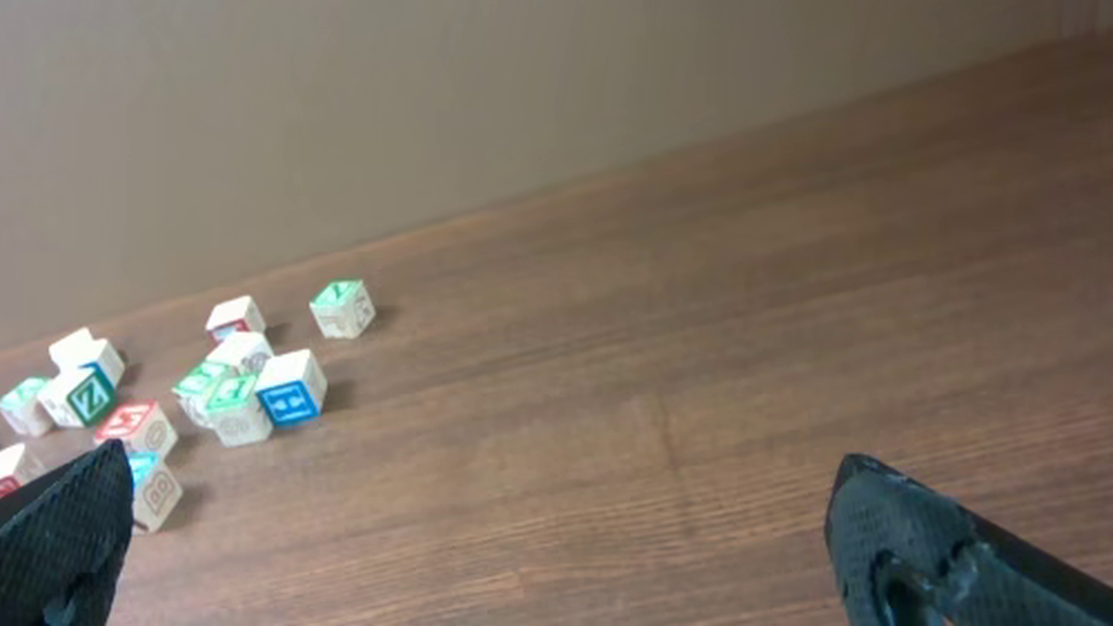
The pale cube near (139, 424) lies at roughly four hundred thirty-three millimetres from the camera.
The real width of the horse cube near (341, 306) is roughly thirty-seven millimetres.
Along the camera's viewing axis, the horse cube near (341, 306) is four hundred ninety-seven millimetres out.
